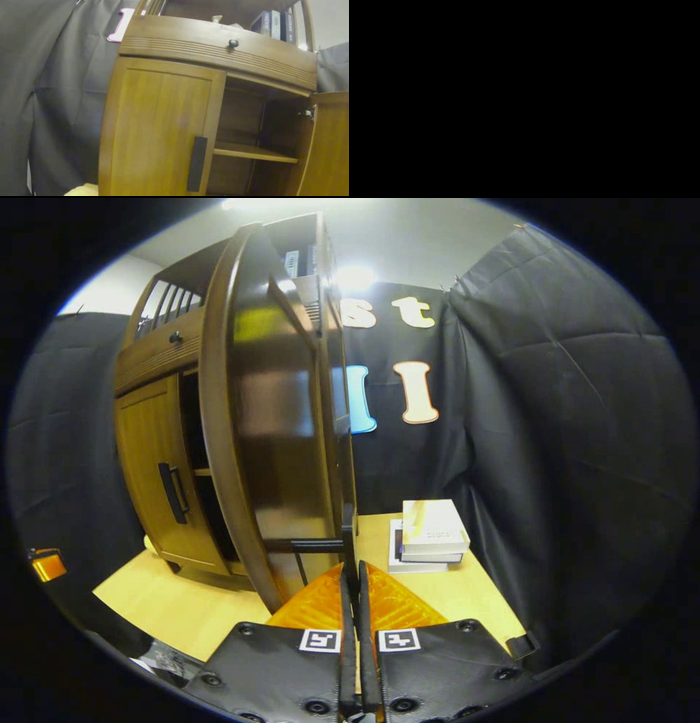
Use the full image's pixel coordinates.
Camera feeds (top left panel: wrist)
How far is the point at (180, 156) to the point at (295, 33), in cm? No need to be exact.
~31 centimeters
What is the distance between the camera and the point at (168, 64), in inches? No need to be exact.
That's 9 inches.
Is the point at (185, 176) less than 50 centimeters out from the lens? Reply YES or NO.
YES
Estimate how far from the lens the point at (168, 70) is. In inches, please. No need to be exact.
9 inches, roughly.
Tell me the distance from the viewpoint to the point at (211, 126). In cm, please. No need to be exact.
22 centimeters.
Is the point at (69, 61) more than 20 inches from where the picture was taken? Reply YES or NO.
YES
